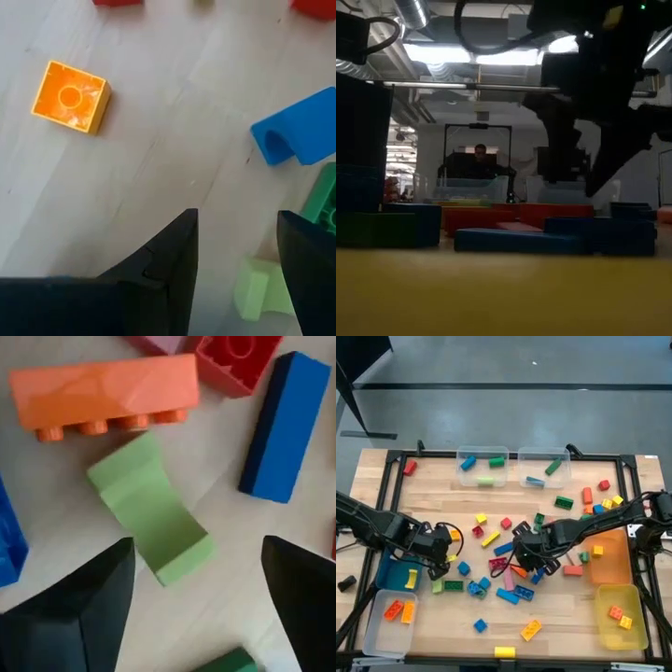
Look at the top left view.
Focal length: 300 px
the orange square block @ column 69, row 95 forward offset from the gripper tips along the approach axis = 3 inches.
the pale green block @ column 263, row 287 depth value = 7 inches.
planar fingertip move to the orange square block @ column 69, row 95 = 3 inches left, 1 inch up.
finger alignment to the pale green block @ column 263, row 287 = 1 inch right, 3 inches down.
